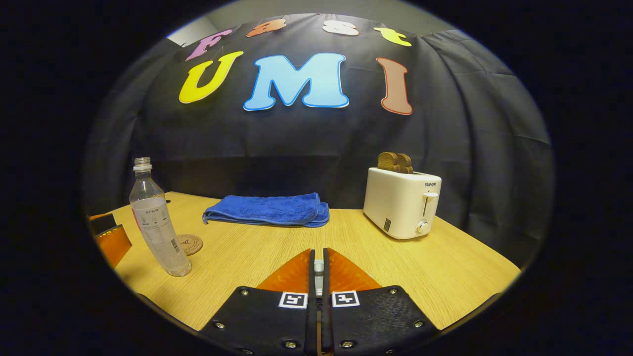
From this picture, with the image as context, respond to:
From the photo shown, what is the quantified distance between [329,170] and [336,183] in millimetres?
52

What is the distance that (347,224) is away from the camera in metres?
0.40

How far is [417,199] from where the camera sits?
27.2 centimetres

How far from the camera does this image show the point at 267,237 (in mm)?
314

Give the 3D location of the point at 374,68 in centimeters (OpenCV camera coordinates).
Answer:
(22.1, -50.1, 42.6)

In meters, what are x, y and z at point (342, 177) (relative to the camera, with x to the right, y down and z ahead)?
(0.082, -0.018, 0.502)

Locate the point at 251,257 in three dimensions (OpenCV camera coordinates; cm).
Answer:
(-11.7, 15.2, 23.3)

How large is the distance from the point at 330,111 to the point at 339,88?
11.0cm

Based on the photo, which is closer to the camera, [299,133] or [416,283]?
[416,283]

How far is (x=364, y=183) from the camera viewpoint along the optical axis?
509mm

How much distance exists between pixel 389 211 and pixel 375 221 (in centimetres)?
7.4

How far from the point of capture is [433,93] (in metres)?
0.45

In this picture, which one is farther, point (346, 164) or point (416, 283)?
point (346, 164)

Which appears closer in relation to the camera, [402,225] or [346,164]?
[402,225]

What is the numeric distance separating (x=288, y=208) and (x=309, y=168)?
0.16m

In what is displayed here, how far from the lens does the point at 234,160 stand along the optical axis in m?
0.47

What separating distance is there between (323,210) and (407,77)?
69.4 centimetres

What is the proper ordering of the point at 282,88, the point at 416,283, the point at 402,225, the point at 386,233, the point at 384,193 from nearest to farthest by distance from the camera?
the point at 416,283 < the point at 402,225 < the point at 386,233 < the point at 384,193 < the point at 282,88

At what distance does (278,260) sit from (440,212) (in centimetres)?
63.3

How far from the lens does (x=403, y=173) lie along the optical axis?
34.5 cm

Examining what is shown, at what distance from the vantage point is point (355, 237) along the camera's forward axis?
33.1 centimetres

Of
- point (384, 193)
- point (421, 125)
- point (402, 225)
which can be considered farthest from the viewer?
point (421, 125)

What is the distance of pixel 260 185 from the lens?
50.2cm
